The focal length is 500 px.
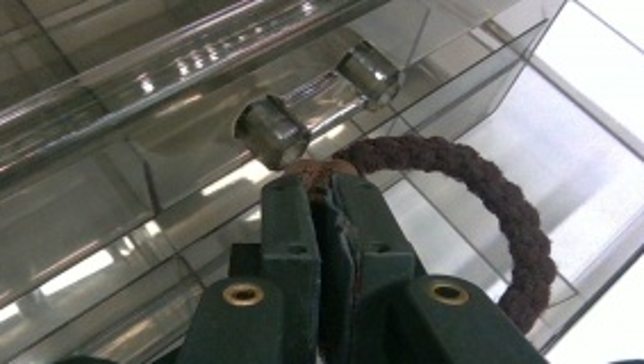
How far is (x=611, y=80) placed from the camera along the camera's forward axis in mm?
248

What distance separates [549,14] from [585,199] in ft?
0.253

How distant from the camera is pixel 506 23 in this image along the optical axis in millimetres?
158

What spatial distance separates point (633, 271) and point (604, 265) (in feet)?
0.036

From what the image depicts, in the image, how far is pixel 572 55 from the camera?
0.254 meters

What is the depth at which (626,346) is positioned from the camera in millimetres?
176

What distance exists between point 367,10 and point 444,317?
58 millimetres

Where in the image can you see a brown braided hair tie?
(494,189)

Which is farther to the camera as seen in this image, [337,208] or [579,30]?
[579,30]

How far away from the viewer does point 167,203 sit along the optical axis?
0.096 meters

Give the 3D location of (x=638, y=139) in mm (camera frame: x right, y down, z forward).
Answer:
(136, -18, 230)

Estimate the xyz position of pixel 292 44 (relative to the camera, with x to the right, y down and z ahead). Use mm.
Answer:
(-5, -24, 87)

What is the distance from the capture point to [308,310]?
0.079 metres

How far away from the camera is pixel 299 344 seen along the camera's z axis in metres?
0.079

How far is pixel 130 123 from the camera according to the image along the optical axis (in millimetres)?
72

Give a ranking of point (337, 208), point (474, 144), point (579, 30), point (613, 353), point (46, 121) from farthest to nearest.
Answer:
point (579, 30), point (474, 144), point (613, 353), point (337, 208), point (46, 121)

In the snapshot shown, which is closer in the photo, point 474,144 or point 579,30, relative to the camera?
point 474,144

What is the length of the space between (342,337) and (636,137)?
203mm
